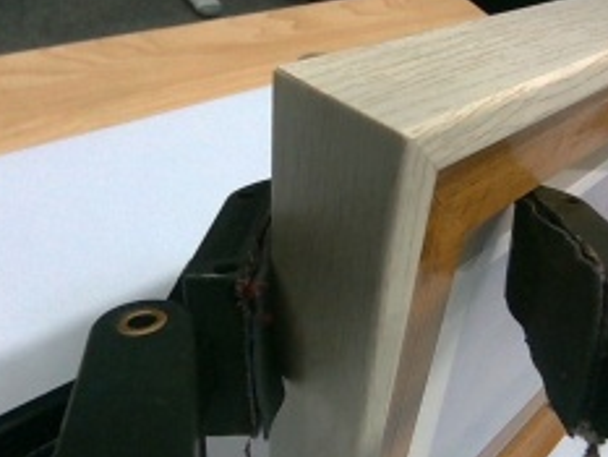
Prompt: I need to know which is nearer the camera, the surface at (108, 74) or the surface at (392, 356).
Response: surface at (392, 356)

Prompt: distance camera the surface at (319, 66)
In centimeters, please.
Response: 7.3

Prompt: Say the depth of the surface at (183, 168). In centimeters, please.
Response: 30.8

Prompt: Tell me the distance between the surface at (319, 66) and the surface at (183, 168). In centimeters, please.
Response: 24.4

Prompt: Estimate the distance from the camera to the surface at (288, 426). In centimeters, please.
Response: 9.9

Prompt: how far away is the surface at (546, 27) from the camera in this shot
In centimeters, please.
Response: 9.3

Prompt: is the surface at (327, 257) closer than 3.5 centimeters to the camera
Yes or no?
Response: no

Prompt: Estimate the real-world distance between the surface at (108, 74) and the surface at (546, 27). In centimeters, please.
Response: 33.0

